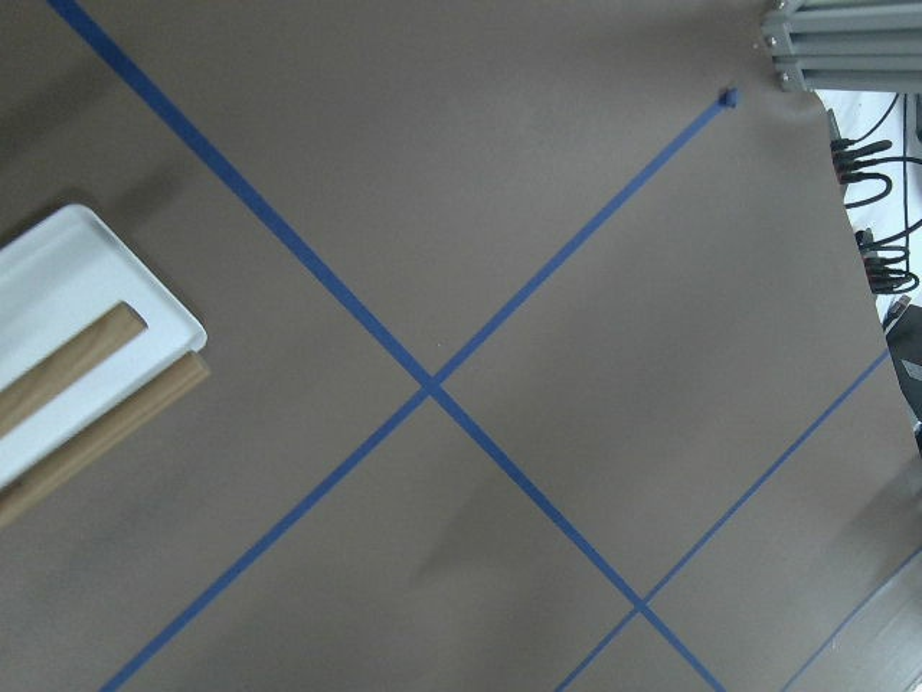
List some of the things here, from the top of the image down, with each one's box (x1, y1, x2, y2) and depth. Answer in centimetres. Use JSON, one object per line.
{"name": "white tray", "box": [0, 205, 206, 487], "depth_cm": 36.2}
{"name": "wooden block", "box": [0, 303, 147, 437], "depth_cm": 25.8}
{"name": "wooden block", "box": [0, 352, 209, 529], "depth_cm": 30.1}

